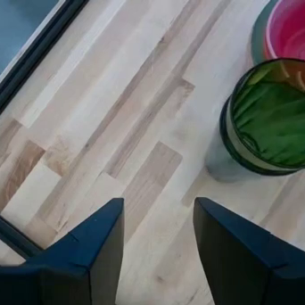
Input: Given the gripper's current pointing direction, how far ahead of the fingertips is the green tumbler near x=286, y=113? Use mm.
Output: 165 millimetres
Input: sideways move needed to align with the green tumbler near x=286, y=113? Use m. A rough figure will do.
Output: Right 0.13 metres
